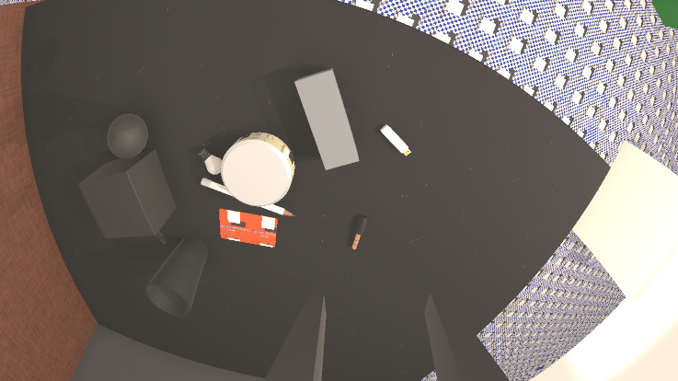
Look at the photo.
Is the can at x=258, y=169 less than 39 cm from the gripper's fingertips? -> yes
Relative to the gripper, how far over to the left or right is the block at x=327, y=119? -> left: 3.2 cm
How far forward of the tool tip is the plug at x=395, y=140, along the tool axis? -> 23.7 cm
